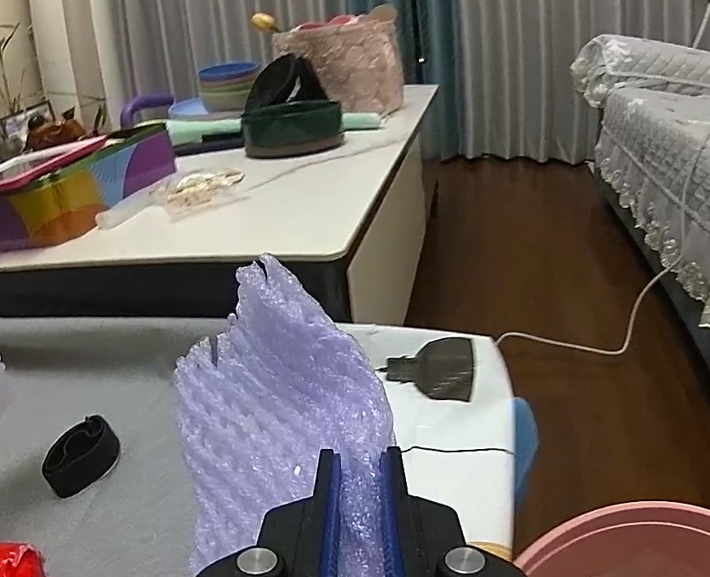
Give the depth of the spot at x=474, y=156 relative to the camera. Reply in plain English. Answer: Looking through the camera, the spot at x=474, y=156 is about 208.7 centimetres away.
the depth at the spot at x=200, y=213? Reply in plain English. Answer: In camera coordinates, the spot at x=200, y=213 has a depth of 47.3 centimetres.
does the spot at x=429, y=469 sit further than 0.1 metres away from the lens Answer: yep
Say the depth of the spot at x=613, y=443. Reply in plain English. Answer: Along the camera's viewing axis, the spot at x=613, y=443 is 66.5 centimetres out.
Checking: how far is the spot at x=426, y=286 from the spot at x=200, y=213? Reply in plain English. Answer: The spot at x=426, y=286 and the spot at x=200, y=213 sit about 72.8 centimetres from each other.
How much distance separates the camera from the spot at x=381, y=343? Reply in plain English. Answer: Seen from the camera, the spot at x=381, y=343 lies at a depth of 36.0 centimetres.
